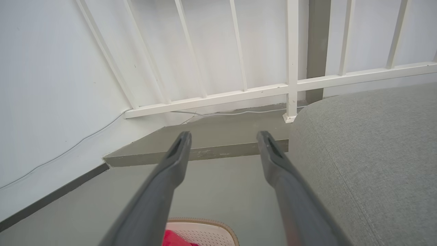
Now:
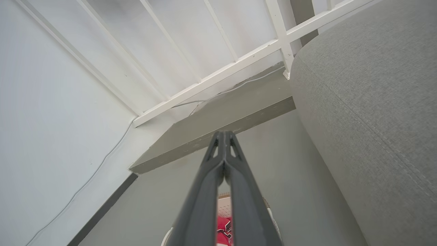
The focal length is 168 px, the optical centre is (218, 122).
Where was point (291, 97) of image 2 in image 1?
[286, 140]
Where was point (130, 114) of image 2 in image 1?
[125, 105]
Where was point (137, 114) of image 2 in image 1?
[132, 107]
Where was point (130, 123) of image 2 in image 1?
[122, 113]
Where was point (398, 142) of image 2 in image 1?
[381, 229]
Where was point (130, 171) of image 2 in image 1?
[103, 161]
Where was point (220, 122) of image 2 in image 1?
[211, 142]
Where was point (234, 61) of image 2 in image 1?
[242, 90]
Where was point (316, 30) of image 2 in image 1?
[322, 89]
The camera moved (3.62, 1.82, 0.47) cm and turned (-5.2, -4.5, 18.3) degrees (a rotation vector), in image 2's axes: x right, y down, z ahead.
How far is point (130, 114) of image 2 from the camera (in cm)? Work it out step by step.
Same point in image 1: (125, 105)
Lens distortion: small
With the camera's turn undone = (125, 105) rotated by (5.2, 4.5, -18.3) degrees = (138, 118)
Parallax in x = 138 - 130 = 8 px, too small to triangulate
Depth by eye ≈ 87.5 cm
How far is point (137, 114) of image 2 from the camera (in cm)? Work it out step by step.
Same point in image 1: (132, 107)
Lens distortion: small
With the camera's turn undone = (132, 107) rotated by (5.2, 4.5, -18.3) degrees = (145, 118)
Parallax in x = 145 - 137 = 8 px, too small to triangulate
Depth by eye ≈ 88.9 cm
